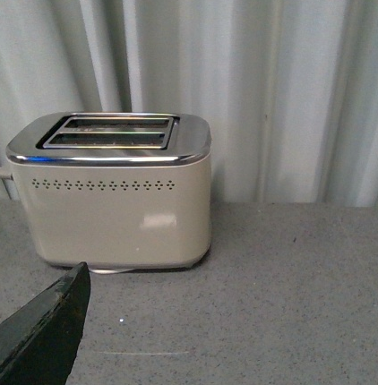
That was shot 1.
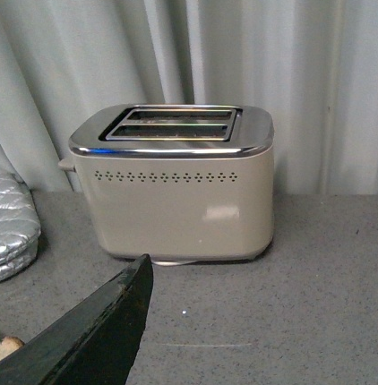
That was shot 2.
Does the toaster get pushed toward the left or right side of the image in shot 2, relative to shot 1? right
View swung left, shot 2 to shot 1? no
